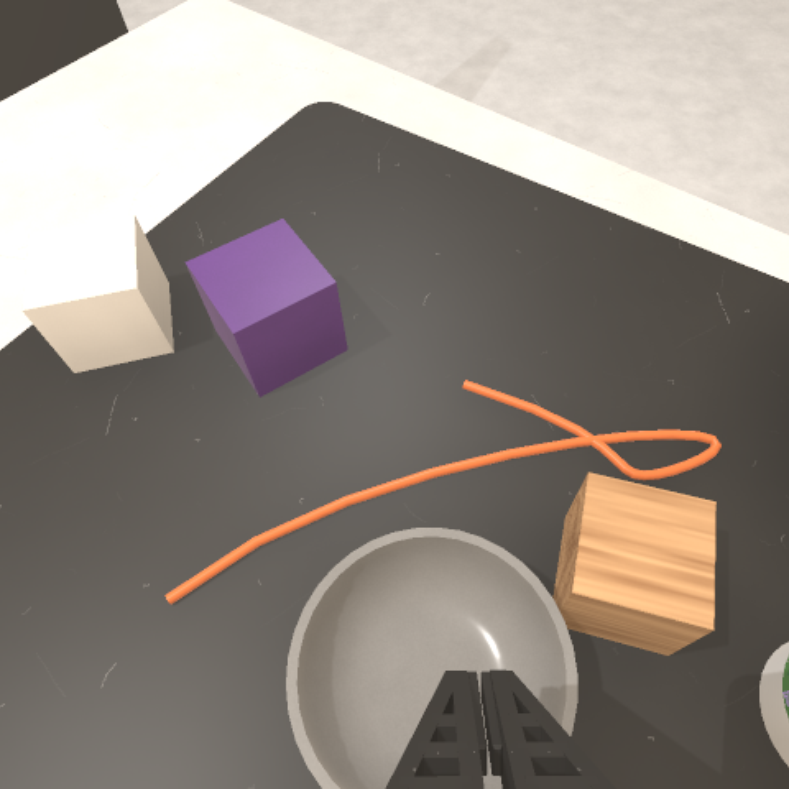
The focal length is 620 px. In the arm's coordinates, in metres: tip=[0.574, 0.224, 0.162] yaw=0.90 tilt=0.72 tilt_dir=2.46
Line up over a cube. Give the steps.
Cube: pixel (272, 304)
Spot straight below the gripper: (461, 717)
Offset right in the picture ≈ -0.064 m
Offset up in the picture ≈ 0.129 m
Picture right, in the arm's axes = (cos(yaw), sin(yaw)) = (cos(0.90), sin(0.90)) = (0.622, 0.783)
Picture up, in the arm's axes = (-sin(yaw), cos(yaw)) = (-0.783, 0.622)
Move = offset right * picture right + offset up * picture up = -0.064 * (0.622, 0.783) + 0.129 * (-0.783, 0.622) = (-0.141, 0.030) m
Target = tip + move = (0.574, 0.224) + (-0.141, 0.030) = (0.433, 0.254) m
Distance to move = sqrt((-0.141)^2 + 0.030^2) = 0.144 m
Lined up before moving (within 0.02 m)? 0.144 >= 0.02, so no
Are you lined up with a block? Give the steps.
Block: pixel (638, 564)
Spot straight below the gripper: (461, 717)
Offset right in the picture ≈ 0.050 m
Offset up in the picture ≈ 0.035 m
Picture right, in the arm's axes = (cos(yaw), sin(yaw)) = (cos(0.90), sin(0.90)) = (0.622, 0.783)
Picture up, in the arm's axes = (-sin(yaw), cos(yaw)) = (-0.783, 0.622)
Move = offset right * picture right + offset up * picture up = 0.050 * (0.622, 0.783) + 0.035 * (-0.783, 0.622) = (0.004, 0.061) m
Target = tip + move = (0.574, 0.224) + (0.004, 0.061) = (0.578, 0.285) m
Distance to move = sqrt(0.004^2 + 0.061^2) = 0.061 m
Lined up (within 0.02 m)? 0.061 >= 0.02, so no
